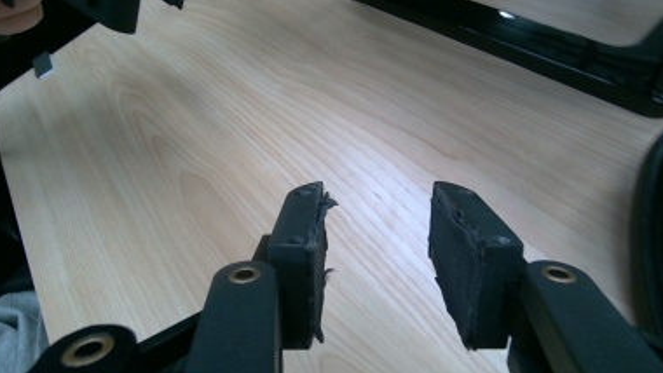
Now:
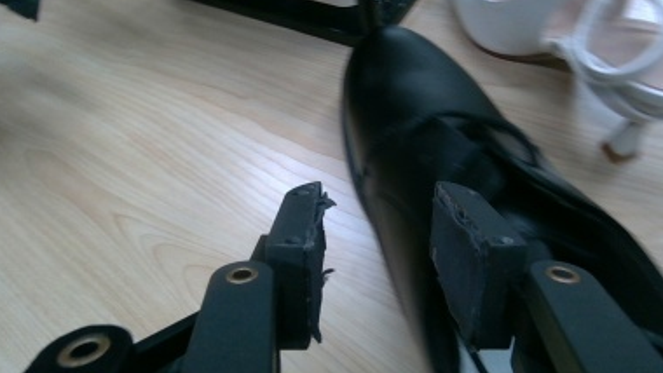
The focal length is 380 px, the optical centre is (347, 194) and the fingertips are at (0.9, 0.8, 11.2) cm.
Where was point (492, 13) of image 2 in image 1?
out of view
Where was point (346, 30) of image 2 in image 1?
[618, 81]
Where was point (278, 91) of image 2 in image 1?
[503, 157]
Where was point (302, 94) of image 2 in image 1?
[542, 170]
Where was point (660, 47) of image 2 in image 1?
out of view
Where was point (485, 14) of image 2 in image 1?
out of view
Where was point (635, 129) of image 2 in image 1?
out of view
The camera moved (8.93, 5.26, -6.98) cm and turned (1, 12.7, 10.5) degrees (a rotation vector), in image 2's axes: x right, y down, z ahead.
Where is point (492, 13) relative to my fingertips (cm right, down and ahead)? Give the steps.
Match in image 1: out of view, so can't triangulate
Estimated depth ≈ 24.9 cm
Right of the camera ≈ 9.6 cm
Down from the camera ≈ -12.0 cm
Offset = (right, down, depth) - fingertips = (9.6, -12.0, 24.9) - (0.9, 0.8, 11.2) = (8.7, -12.8, 13.7) cm
Between the fingers? no
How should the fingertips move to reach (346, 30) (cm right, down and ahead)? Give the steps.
Match in image 1: (618, 81)
Lens distortion: small
Without the rotation = (618, 81) rotated by (-1, -12.7, -10.5) degrees = (486, 66)
Disparity in x = 486 - 346 = 140 px
Pixels from centre = 486 - 347 = 139 px
Depth = (focal length * move right - pixels from centre * move ahead) / disparity = (380 * 8.93 - 139 * (-6.98)) / 140 = (3393.4 - (-970.22)) / 140 = 4363.62 / 140 = 31.2 cm
Right of the camera = (x - centre x) * depth / focal length = (346 - 347) * 31.2 / 380 = -0.1 cm
Down from the camera = (y - centre y) * depth / focal length = (30 - 194) * 31.2 / 380 = -13.5 cm
Offset = (right, down, depth) - fingertips = (-0.1, -13.5, 31.2) - (0.9, 0.8, 11.2) = (-1.0, -14.3, 20.0) cm
Between the fingers? no
